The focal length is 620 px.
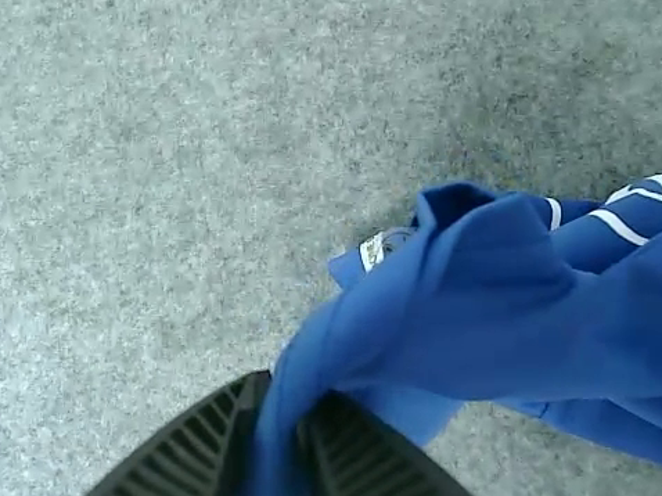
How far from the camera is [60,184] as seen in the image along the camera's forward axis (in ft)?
1.001

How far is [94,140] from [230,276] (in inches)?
3.78

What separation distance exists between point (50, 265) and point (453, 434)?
206 millimetres

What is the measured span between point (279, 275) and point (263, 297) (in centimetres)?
1.2

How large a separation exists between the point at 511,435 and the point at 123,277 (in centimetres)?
18.8

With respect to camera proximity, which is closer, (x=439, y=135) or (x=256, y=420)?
(x=256, y=420)

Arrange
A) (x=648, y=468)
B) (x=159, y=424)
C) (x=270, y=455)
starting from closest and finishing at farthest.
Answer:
1. (x=270, y=455)
2. (x=648, y=468)
3. (x=159, y=424)

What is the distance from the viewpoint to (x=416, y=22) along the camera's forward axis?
0.278 meters

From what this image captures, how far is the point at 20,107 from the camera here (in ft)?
1.026

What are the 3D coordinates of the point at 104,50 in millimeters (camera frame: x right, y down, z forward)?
(-109, -95, 305)

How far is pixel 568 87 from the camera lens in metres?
0.264

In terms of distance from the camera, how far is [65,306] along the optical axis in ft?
0.982

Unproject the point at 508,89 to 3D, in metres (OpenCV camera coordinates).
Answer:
(0.075, -0.066, 0.269)

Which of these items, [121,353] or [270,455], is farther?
[121,353]

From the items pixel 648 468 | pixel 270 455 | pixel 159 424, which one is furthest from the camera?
pixel 159 424

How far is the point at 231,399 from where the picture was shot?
4.82 inches

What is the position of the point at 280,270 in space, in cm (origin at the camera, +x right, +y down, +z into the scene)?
(-2.3, 1.0, 27.9)

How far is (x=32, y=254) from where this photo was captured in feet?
1.001

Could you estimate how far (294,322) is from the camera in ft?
0.906

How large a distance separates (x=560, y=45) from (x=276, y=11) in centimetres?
12.4

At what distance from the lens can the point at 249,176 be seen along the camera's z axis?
28.6 centimetres

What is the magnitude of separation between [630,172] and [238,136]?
16.7 centimetres

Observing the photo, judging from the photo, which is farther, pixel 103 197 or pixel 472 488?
pixel 103 197
